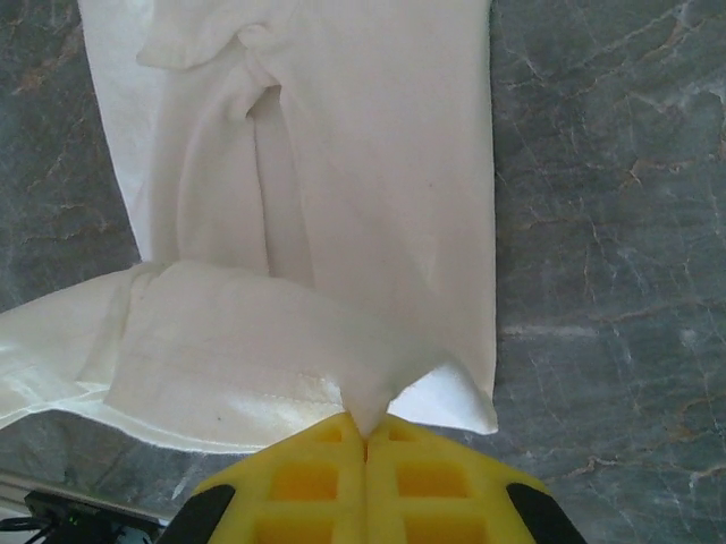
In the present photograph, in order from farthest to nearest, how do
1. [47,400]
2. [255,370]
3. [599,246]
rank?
[599,246] > [47,400] > [255,370]

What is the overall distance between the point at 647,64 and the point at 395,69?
0.102m

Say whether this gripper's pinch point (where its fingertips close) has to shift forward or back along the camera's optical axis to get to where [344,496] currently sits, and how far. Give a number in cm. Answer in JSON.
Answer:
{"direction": "back", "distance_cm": 3.1}

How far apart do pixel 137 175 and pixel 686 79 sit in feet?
0.954

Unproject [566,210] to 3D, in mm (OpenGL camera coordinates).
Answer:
(91, 27, -202)

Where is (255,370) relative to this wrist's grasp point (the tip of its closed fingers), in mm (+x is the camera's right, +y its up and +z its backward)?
(-33, 5, -36)

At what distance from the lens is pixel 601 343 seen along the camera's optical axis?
22.0cm

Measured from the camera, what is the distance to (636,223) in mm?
194

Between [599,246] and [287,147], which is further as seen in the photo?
[287,147]

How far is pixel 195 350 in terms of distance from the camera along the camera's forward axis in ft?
0.455

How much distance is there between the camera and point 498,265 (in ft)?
0.733

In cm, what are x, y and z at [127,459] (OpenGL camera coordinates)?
(-22.9, -18.3, -41.9)

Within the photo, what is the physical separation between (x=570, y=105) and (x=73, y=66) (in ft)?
0.930

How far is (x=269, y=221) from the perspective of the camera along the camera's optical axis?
0.842ft

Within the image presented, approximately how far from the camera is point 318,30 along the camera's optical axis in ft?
0.673

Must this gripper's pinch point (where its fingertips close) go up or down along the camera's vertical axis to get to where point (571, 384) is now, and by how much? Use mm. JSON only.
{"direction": "down", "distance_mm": 27}

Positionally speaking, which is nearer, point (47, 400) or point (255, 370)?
point (255, 370)

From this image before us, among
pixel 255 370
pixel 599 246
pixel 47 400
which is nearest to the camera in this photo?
pixel 255 370

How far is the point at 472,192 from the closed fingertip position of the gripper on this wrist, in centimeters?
14.6

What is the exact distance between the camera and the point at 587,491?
0.255 m

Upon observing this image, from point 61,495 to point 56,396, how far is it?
0.438 metres

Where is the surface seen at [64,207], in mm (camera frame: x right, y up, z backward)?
(-220, 44, -318)

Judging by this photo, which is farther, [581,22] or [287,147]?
[287,147]

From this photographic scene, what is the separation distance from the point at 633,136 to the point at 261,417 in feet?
0.593

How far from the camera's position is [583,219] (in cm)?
20.1

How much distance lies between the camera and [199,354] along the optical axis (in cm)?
13.8

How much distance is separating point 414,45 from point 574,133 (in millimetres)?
79
